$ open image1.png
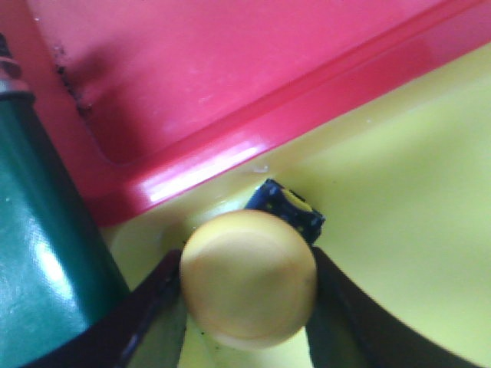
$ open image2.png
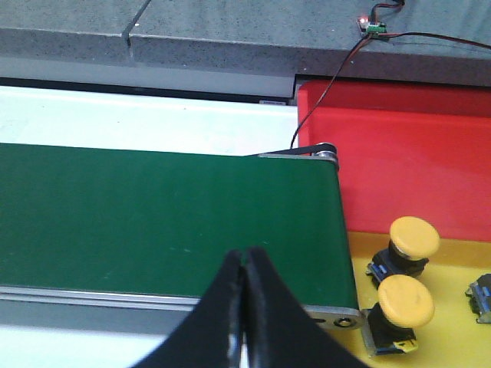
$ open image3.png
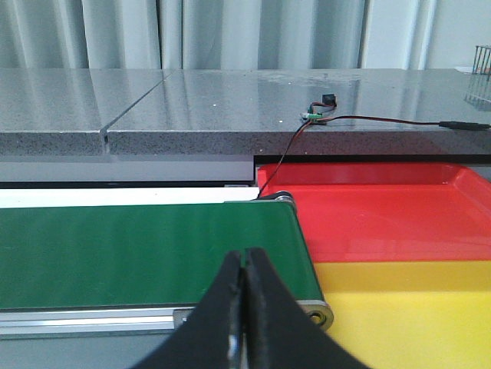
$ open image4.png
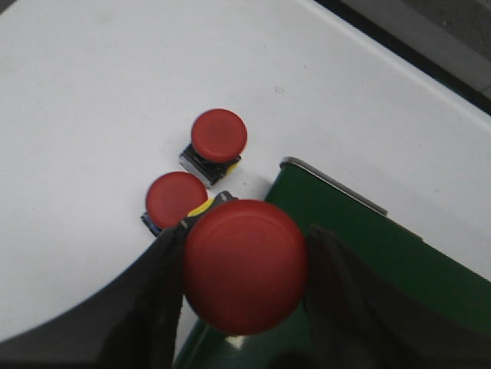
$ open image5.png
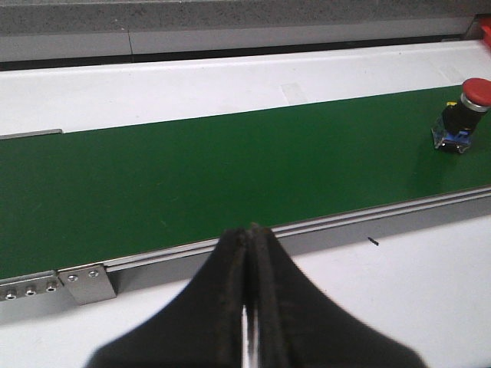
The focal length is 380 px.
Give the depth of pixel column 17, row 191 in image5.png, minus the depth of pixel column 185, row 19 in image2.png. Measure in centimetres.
-18.3
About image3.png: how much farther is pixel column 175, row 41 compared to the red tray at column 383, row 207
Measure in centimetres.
62.8
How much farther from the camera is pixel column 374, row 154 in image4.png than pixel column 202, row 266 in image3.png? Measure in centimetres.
4.8
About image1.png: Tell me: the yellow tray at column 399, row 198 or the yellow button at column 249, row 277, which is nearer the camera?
yellow button
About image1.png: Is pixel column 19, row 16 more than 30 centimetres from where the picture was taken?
no
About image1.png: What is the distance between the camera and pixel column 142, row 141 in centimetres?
18.6
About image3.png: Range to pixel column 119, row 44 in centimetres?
119.6
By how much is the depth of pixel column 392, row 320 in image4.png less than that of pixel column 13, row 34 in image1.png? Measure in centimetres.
9.3
